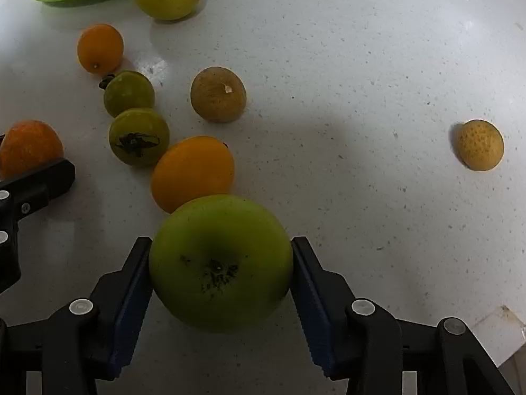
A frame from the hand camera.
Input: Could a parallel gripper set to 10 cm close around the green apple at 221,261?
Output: Yes.
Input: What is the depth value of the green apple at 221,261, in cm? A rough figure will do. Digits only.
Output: 9
